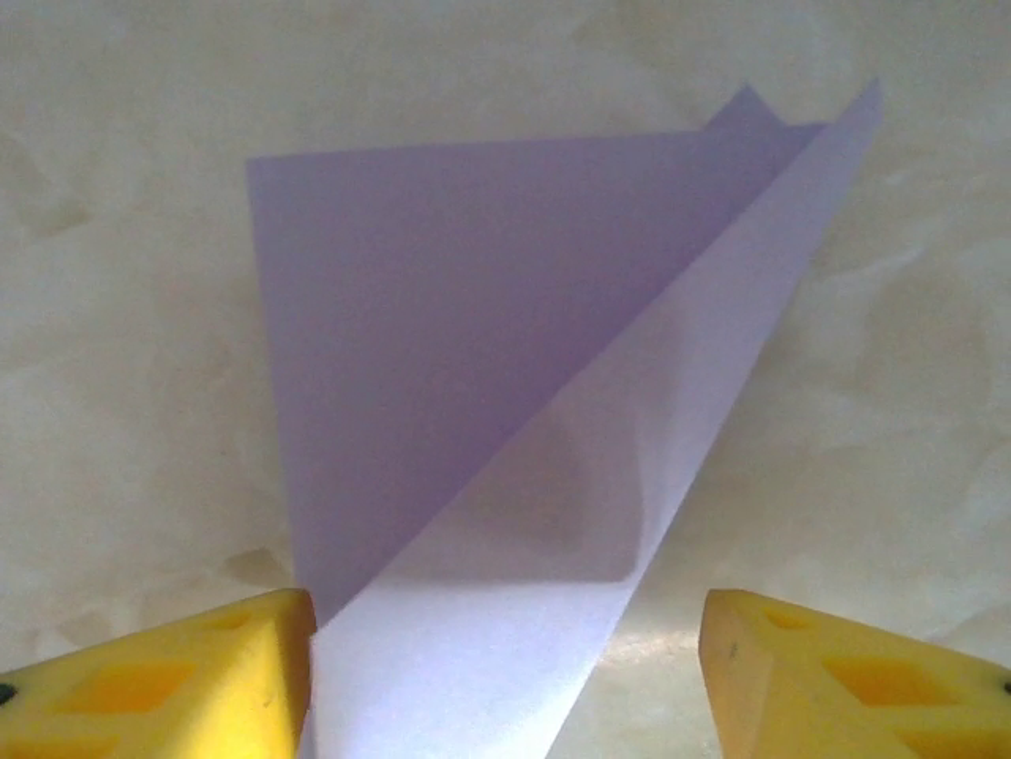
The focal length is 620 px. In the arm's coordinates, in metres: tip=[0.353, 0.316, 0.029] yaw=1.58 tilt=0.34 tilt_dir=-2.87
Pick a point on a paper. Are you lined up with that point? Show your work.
Paper: pixel (517, 331)
Where the gripper would land: (517, 575)
Offset right in the image ≈ -0.001 m
Offset up in the image ≈ 0.043 m
Image right, in the arm's axes = (cos(yaw), sin(yaw)) = (cos(1.58), sin(1.58)) = (-0.009, 1.000)
Image up, in the arm's axes = (-sin(yaw), cos(yaw)) = (-1.000, -0.009)
Move = offset right × image right + offset up × image up = -0.001 × (-0.009, 1.000) + 0.043 × (-1.000, -0.009) = (-0.043, -0.001) m
New position = tip + move = (0.353, 0.316) + (-0.043, -0.001) = (0.310, 0.315) m
Length of the move = √((-0.043)² + (-0.001)²) = 0.043 m
Lined up (within 0.02 m)? 0.043 ≥ 0.02, so no
